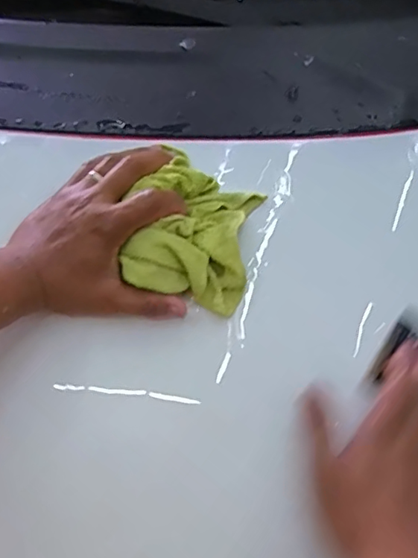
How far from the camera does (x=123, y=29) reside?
0.574 m

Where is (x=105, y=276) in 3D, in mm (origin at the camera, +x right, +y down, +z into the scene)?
(-82, -2, 432)

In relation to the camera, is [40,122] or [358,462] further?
[40,122]

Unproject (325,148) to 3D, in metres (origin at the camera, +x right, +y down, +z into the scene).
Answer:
(0.108, -0.122, 0.510)

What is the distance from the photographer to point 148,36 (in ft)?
1.861

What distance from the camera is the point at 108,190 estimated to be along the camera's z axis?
441mm

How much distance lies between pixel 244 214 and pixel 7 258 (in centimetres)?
19.8

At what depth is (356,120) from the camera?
0.512 m

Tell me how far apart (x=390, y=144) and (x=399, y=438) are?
0.863ft

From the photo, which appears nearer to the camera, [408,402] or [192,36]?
[408,402]

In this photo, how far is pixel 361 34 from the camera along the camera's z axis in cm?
55.0

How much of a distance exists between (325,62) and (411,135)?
111 mm

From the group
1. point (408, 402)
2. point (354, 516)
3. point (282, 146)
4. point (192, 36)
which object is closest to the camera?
point (354, 516)

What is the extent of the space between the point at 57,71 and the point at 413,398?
17.82 inches

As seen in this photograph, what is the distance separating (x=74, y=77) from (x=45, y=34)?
0.075 m

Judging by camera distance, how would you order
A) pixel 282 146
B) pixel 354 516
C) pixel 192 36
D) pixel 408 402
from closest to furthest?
pixel 354 516 < pixel 408 402 < pixel 282 146 < pixel 192 36

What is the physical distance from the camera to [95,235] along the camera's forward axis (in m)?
0.421

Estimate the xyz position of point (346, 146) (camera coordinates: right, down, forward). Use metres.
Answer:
(0.127, -0.123, 0.510)

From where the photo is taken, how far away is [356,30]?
21.81 inches

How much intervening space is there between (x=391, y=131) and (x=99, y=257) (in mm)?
295

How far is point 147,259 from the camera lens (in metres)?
0.429

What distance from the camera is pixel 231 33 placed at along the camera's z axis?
56.2cm

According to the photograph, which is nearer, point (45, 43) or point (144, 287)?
point (144, 287)
